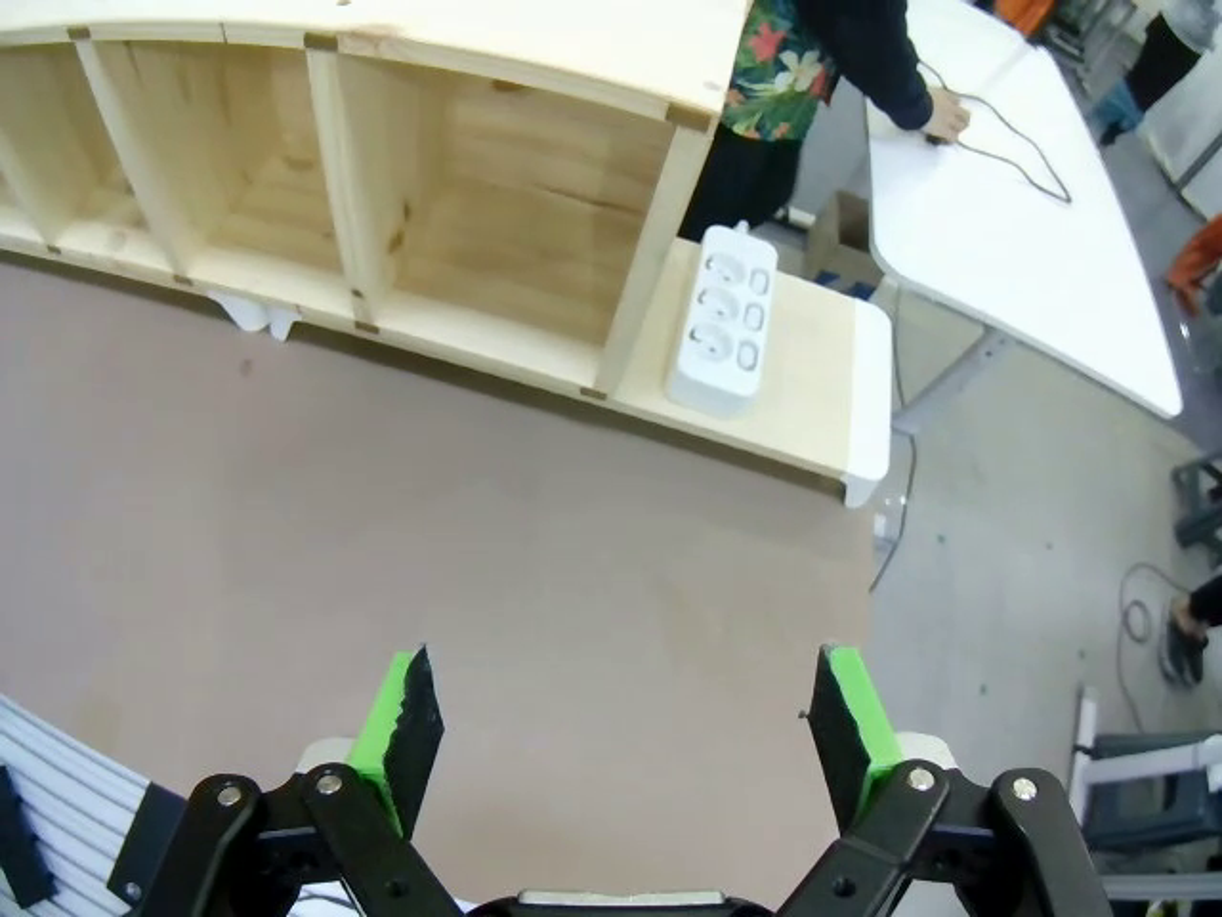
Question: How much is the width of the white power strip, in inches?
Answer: 2.7 inches

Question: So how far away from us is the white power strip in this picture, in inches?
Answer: 21.4 inches

